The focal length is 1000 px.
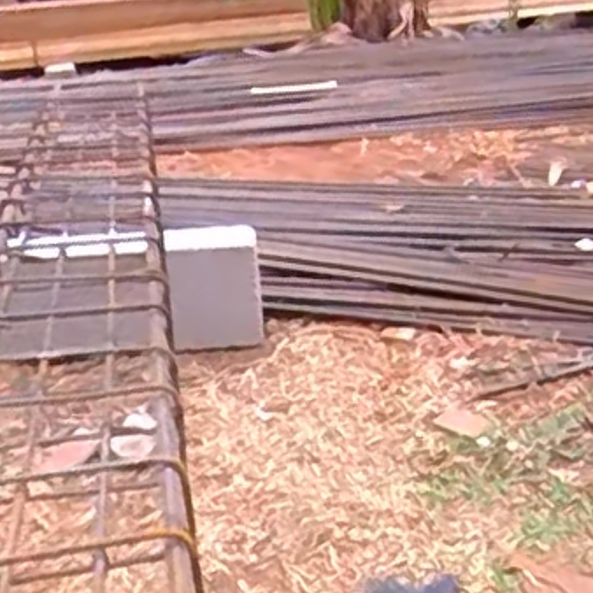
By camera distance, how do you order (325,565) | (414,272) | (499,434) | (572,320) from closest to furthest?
(325,565)
(499,434)
(572,320)
(414,272)

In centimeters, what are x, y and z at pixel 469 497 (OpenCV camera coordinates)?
(23.2, 27.0, 132.3)

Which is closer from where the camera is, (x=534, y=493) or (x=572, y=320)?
(x=534, y=493)

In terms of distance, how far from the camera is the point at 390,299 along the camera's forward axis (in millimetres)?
1840

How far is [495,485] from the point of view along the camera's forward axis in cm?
134.5

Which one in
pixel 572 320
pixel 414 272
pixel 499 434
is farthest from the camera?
pixel 414 272

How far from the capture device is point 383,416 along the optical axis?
153.3 centimetres

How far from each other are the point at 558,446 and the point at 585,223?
2.683 feet

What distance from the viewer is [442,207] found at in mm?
2243

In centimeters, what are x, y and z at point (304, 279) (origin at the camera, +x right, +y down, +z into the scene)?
(1.8, -3.2, 197.2)

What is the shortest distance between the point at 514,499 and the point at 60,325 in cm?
66.5

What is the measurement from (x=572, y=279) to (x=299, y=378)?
57.2 centimetres

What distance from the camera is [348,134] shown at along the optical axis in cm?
285.6

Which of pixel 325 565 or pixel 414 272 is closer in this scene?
pixel 325 565

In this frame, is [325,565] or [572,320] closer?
[325,565]

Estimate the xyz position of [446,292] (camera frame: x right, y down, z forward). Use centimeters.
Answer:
(27.9, -0.8, 184.0)

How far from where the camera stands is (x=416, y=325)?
175.7cm

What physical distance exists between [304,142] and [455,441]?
5.058 ft

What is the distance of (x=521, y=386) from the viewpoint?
1537 millimetres

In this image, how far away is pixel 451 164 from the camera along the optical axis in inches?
101.03

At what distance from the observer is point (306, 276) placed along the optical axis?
1983mm

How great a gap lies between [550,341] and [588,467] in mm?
330

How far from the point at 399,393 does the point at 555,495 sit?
13.90 inches
